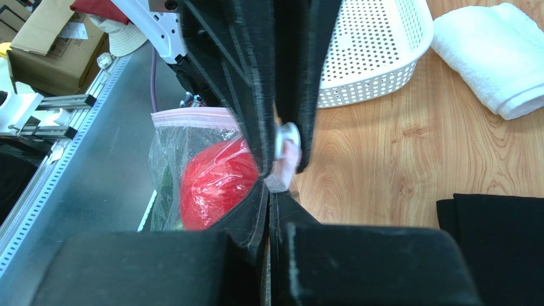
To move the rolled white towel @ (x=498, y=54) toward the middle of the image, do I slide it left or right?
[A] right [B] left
[B] left
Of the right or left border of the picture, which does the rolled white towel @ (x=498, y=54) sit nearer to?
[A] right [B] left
[A] right
